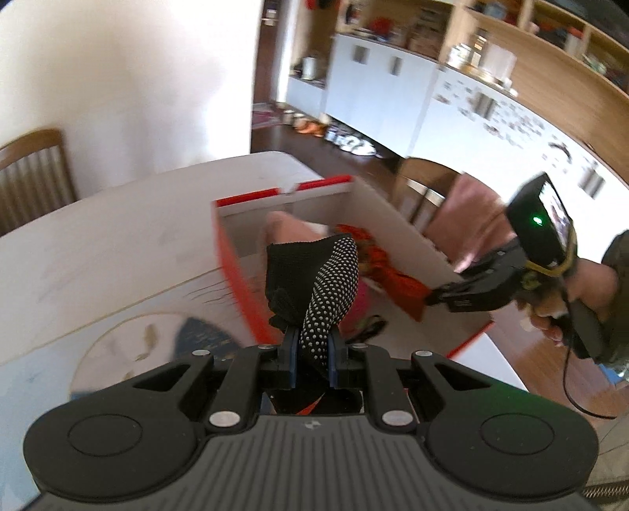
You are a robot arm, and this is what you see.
In camera coordinates, the white table near (98, 244) has a depth of 15.0 inches.
Of the spot at pixel (508, 184) and the red-and-white cardboard box near (235, 271), the camera is closer to the red-and-white cardboard box near (235, 271).
From the lens, the spot at pixel (96, 212) is about 16.8 inches away.
The range from the camera to the spot at pixel (263, 29) is 86.5 inches.
The spot at pixel (234, 24) is at a depth of 34.3 inches.
The distance between the lens and the spot at pixel (264, 164) is 23.3 inches.
Checking the spot at pixel (238, 109) against the spot at pixel (302, 353), the farther from the camera turns out to be the spot at pixel (238, 109).
Measured in 3D, the distance from the red-and-white cardboard box near (235, 271) to the white table near (98, 244) is 11.5 inches.
